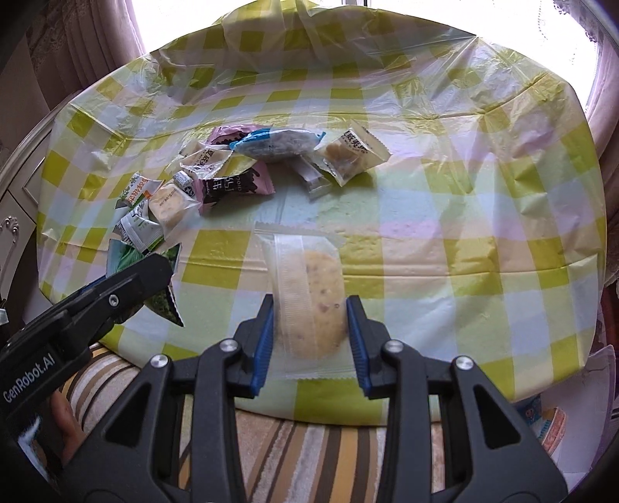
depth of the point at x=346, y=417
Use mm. 121 millimetres
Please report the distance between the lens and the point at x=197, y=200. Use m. 0.223 metres
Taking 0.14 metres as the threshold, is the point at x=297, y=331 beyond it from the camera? no
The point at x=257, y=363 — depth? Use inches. 2.8 inches
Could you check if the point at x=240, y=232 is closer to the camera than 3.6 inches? no
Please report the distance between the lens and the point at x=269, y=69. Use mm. 432 millimetres
